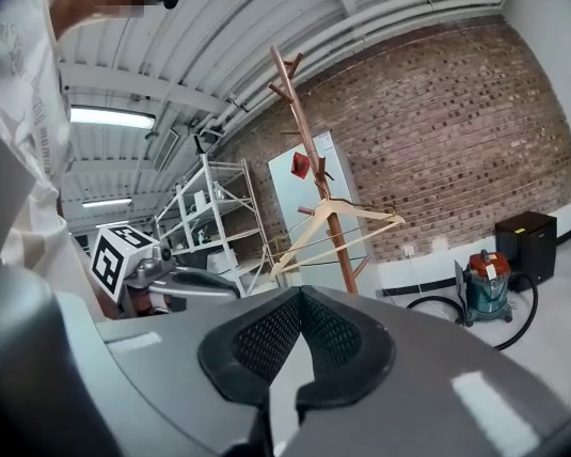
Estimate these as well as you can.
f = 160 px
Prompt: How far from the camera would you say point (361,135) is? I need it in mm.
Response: around 1248 millimetres

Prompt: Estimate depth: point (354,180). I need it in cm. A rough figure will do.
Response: around 140 centimetres

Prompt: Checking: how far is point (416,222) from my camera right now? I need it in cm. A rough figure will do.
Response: around 116 centimetres

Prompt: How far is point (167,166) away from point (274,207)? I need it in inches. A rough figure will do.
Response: around 91 inches

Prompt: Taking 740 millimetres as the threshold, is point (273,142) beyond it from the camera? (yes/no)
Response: yes

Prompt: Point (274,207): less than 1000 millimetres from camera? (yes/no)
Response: no

